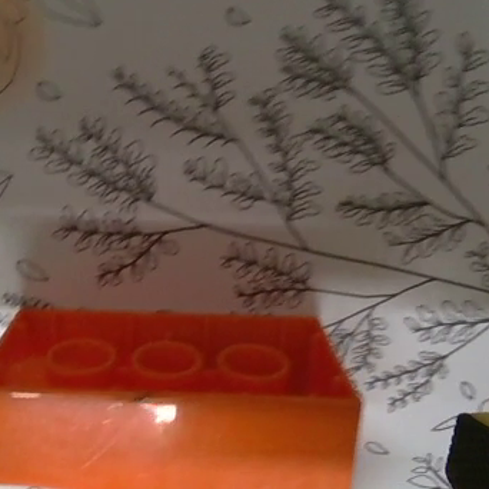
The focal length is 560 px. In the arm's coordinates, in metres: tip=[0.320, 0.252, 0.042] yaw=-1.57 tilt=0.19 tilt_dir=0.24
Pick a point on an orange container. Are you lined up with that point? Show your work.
Orange container: pixel (205, 423)
Where the gripper would land: (180, 444)
Offset right in the picture ≈ 0.004 m
Offset up in the picture ≈ 0.005 m
Picture right, in the arm's axes = (cos(yaw), sin(yaw)) = (cos(-1.57), sin(-1.57)) = (0.001, -1.000)
Picture up, in the arm's axes = (-sin(yaw), cos(yaw)) = (1.000, 0.001)
Move = offset right * picture right + offset up * picture up = 0.004 * (0.001, -1.000) + 0.005 * (1.000, 0.001) = (0.005, -0.004) m
Target = tip + move = (0.320, 0.252) + (0.005, -0.004) = (0.325, 0.248) m
Length of the move = sqrt(0.005^2 + (-0.004)^2) = 0.006 m
Lined up (within 0.02 m)? 0.006 < 0.02, so yes
